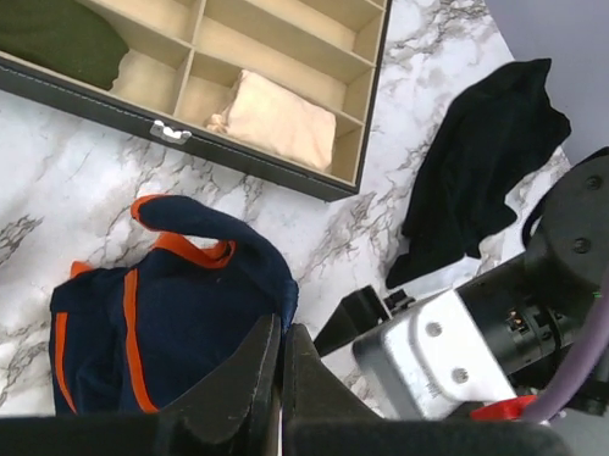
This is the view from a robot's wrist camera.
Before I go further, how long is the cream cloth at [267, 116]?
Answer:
approximately 9.1cm
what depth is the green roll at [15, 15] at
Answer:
approximately 30.6cm
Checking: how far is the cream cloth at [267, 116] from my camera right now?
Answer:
approximately 38.4cm
